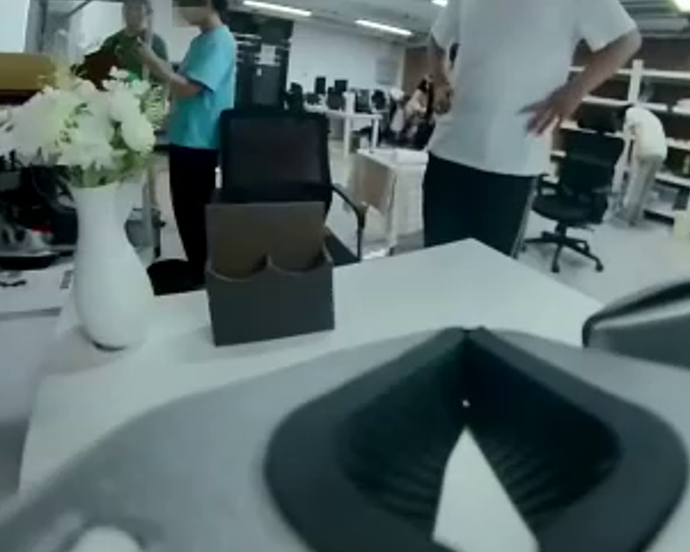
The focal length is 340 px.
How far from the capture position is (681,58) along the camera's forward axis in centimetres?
228.8

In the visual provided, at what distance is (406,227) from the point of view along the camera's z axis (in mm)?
2147

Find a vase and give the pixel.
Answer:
[115,269]

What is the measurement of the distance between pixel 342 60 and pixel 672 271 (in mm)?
5147

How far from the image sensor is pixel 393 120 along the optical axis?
479.2 centimetres

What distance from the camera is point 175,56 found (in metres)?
4.016

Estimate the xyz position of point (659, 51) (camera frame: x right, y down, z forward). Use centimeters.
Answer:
(386.3, -261.9, 249.8)

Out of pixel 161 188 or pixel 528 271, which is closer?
pixel 528 271

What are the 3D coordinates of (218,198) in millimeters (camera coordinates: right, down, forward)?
(-517, -290, 1414)

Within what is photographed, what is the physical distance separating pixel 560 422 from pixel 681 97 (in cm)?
482.5

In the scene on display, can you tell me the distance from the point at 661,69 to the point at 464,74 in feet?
14.072

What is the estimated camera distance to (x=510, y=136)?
78.5 cm

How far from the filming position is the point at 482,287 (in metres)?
0.614

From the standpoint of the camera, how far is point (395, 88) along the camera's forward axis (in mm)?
4865

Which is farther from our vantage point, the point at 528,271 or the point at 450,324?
the point at 528,271

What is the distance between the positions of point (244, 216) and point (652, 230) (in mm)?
4072

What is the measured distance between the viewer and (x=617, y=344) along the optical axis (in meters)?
0.142

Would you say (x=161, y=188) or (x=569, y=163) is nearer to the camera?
(x=569, y=163)
